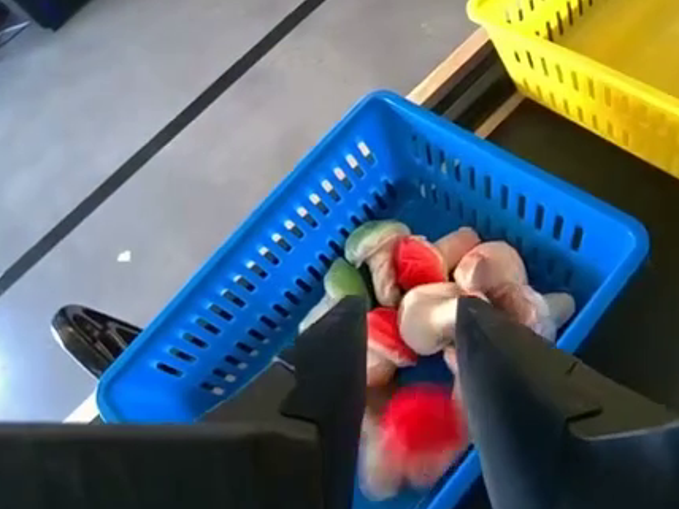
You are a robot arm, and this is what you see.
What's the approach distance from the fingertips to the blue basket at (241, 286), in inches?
3.3 in
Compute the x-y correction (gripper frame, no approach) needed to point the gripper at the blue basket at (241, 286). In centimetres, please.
6.0 cm left and 3.2 cm down
